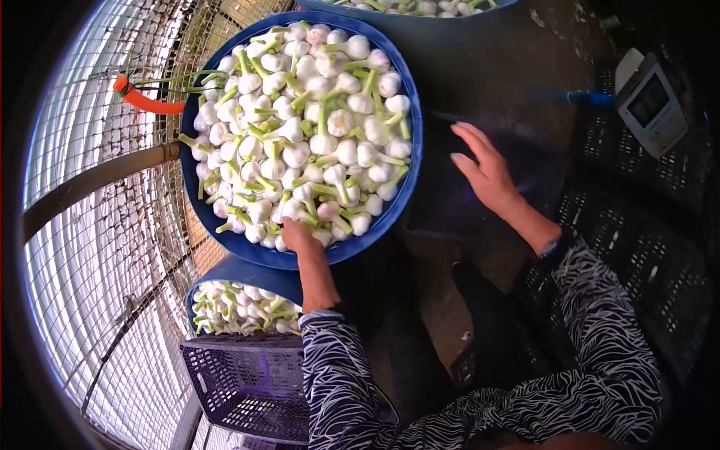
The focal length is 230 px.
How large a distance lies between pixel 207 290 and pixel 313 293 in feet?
1.233

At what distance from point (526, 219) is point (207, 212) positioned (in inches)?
26.52

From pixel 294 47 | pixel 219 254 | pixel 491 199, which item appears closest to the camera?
pixel 491 199

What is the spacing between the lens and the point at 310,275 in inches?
14.61

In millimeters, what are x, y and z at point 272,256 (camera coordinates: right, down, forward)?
(-261, 86, 563)

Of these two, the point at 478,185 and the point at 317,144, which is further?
the point at 317,144

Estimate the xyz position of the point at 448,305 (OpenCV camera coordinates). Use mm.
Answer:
(374, 396, 1020)

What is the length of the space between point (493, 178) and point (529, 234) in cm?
9.7

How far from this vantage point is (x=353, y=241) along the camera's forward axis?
54.1cm

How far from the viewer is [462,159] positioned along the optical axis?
301mm

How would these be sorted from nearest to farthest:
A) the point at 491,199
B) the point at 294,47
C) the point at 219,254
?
the point at 491,199
the point at 294,47
the point at 219,254

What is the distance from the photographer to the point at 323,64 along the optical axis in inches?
15.00

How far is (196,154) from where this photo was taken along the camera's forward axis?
429mm

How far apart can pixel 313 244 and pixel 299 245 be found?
0.025 metres

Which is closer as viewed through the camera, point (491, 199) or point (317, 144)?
point (491, 199)

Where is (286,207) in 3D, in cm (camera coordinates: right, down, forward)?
(-19.5, -3.7, 50.3)

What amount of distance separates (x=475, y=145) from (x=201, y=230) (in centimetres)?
75.3

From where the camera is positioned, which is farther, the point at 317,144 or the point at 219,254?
the point at 219,254

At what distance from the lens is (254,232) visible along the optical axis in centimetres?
51.6

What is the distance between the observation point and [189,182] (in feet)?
1.455

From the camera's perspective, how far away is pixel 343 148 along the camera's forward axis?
0.461 meters

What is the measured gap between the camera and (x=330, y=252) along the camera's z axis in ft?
1.780

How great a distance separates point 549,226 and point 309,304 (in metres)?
0.380
